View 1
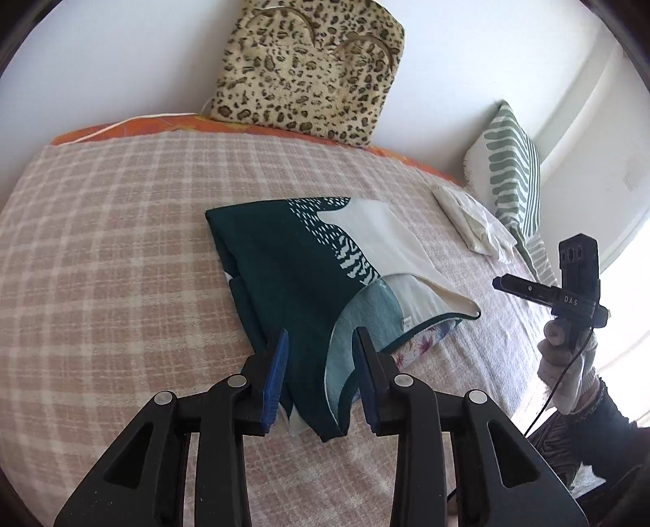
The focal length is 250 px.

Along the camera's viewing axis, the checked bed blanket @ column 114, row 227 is 18.2 centimetres out.
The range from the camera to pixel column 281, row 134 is 42.2 centimetres.
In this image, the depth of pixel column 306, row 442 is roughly 14.8 centimetres.
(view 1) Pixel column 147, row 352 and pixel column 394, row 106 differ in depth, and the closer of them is pixel column 147, row 352.
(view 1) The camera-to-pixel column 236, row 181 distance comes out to 28.5 centimetres.
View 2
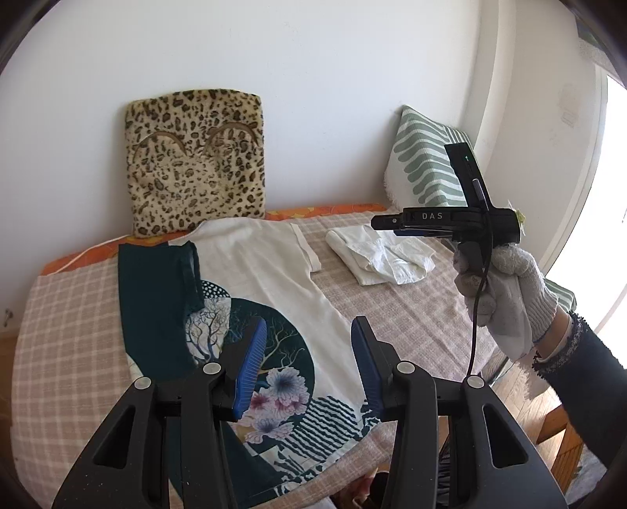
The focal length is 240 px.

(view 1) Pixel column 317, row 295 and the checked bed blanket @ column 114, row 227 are 21.1 centimetres apart.
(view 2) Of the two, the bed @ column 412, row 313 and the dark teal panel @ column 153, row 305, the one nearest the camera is the dark teal panel.
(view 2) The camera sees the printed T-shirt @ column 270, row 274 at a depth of 47.3 centimetres.
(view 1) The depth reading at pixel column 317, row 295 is 19.3 centimetres.
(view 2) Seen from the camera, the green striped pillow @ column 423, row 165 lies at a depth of 76.4 centimetres.
